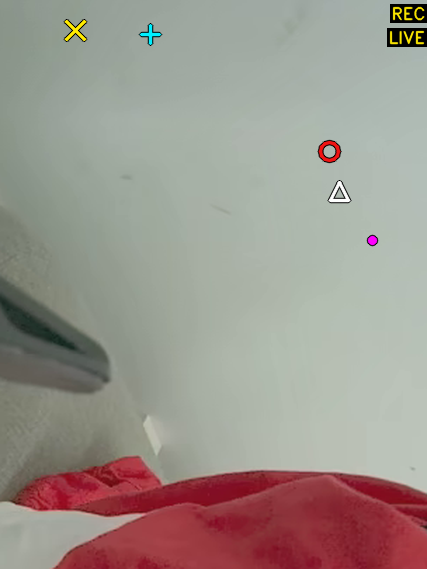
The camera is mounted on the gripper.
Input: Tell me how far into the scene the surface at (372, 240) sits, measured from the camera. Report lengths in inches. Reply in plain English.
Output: Estimated at 26.6 inches.
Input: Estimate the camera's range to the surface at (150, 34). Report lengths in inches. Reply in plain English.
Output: About 24.4 inches.
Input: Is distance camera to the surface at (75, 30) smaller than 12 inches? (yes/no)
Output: No.
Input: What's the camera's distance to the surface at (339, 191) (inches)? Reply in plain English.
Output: Roughly 25.8 inches from the viewpoint.
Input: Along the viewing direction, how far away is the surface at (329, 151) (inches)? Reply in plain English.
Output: Estimated at 24.8 inches.
